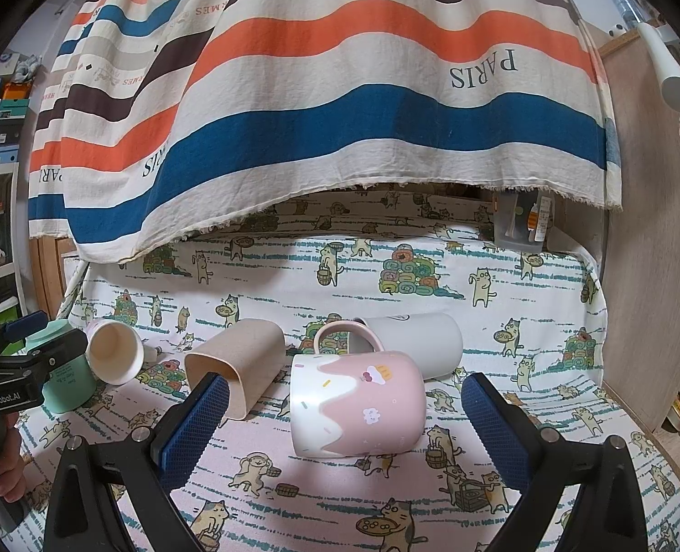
Say the depth of the surface at (382, 399).

16.6 cm

Along the optical axis, what's the offset from the surface at (559, 407) to the surface at (256, 284)?

15.5 cm

please estimate depth for the surface at (489, 463)

16.8 cm

How far does the camera sit from the surface at (563, 263)?

29.6 cm

Which is at less depth: the surface at (422, 479) or the surface at (267, 430)?

the surface at (422, 479)

How far do you reckon the surface at (422, 479) is from the surface at (489, 463)?

6.3 cm

Find the real distance, not the image one, between the surface at (559, 407) and the surface at (382, 399).

23.7 cm

